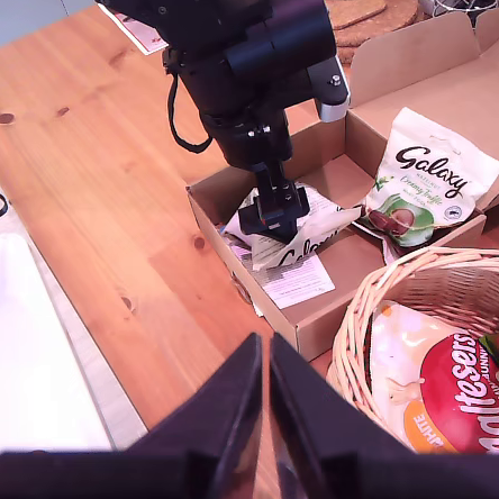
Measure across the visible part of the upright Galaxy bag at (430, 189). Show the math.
True size ≈ 10.2 cm
Edge pixels: (383, 158), (469, 216)
Size in pixels = √((469 − 383)² + (216 − 158)²) = 104 px
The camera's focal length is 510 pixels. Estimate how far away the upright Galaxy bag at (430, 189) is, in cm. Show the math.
Distance from the camera = focal length × true size / size in pixels = 510 × 10.2 / 104 = 50.0 cm
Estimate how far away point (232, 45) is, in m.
0.331
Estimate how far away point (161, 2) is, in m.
0.303
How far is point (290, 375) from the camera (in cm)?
10.4
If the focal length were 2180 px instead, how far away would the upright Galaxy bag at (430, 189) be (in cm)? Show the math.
Distance from the camera = focal length × true size / size in pixels = 2180 × 10.2 / 104 = 213.8 cm
